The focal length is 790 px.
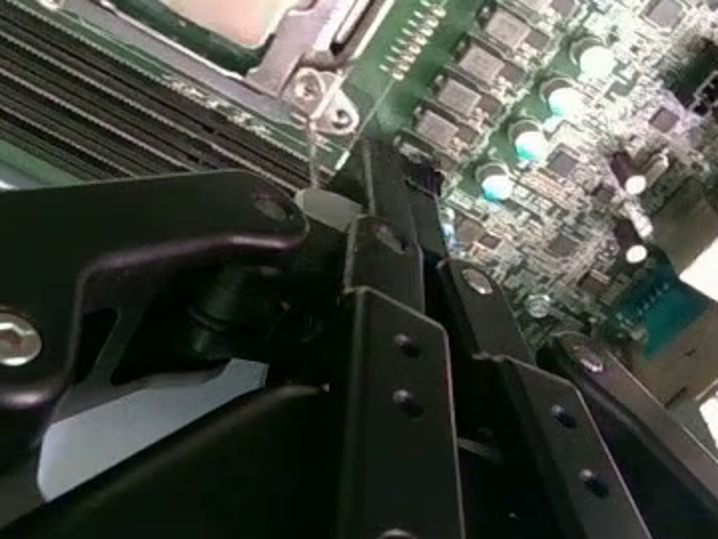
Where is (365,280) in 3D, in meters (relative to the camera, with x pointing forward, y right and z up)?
(0.107, 0.001, -0.001)

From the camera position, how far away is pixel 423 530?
0.069 meters

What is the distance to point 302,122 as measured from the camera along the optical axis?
0.210m

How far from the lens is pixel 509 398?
98 mm

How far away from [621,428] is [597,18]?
0.398 feet

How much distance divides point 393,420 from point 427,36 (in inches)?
5.48

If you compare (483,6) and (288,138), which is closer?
(483,6)

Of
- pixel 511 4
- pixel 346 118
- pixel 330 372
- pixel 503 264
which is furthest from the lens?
pixel 503 264

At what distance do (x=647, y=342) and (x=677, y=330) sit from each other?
0.034 feet

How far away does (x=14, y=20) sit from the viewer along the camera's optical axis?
0.643 feet

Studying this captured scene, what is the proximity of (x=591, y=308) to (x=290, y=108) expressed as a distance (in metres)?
0.110

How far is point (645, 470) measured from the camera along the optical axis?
4.18 inches

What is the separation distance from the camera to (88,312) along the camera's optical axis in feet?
0.279

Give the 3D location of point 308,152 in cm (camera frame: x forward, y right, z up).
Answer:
(21.7, -1.4, 3.2)

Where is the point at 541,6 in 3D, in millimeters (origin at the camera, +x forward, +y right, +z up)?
(187, 43, 63)

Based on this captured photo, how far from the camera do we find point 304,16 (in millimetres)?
190

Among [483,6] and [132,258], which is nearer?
[132,258]

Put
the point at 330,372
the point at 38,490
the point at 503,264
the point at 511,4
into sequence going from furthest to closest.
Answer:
the point at 503,264
the point at 511,4
the point at 330,372
the point at 38,490

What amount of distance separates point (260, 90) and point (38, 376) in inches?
5.77

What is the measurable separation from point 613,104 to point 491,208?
0.141 feet

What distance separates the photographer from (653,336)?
237 mm

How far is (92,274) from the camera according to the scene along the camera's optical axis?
83 millimetres

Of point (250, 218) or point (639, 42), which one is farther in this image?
point (639, 42)
